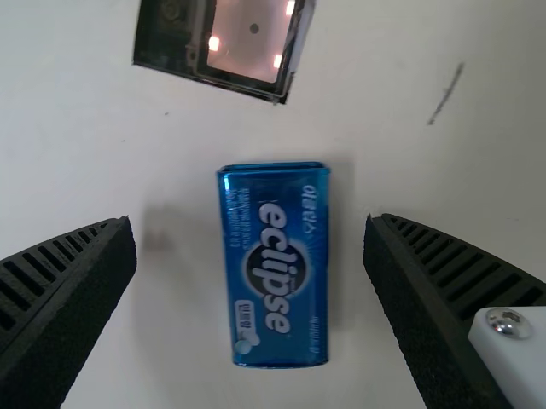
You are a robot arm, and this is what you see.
**Depth estimate for pixel (x=428, y=396), please.
(1) 13.4 cm
(2) 7.1 cm**
(2) 7.1 cm

**What depth does the camera see pixel (x=472, y=43) at?
(1) 4.8 cm
(2) 10.5 cm
(3) 23.1 cm**
(2) 10.5 cm

**Depth of pixel (x=60, y=297) from the viewer?
(1) 16.7 cm
(2) 7.4 cm
(3) 25.0 cm
(4) 11.1 cm**
(2) 7.4 cm

**What's the difference between how far pixel (x=286, y=135) is and how far pixel (x=529, y=291) is from the camera?
(1) 9.6 cm
(2) 4.7 cm**
(2) 4.7 cm

**What's the 3D distance pixel (x=6, y=212) to pixel (x=529, y=217)?
(1) 20.1 cm
(2) 29.0 cm
(3) 41.9 cm**
(1) 20.1 cm

**What's the z-distance of pixel (x=529, y=217) from the camera?
(1) 6.4 cm
(2) 22.8 cm
(3) 12.1 cm
(4) 43.1 cm**
(3) 12.1 cm

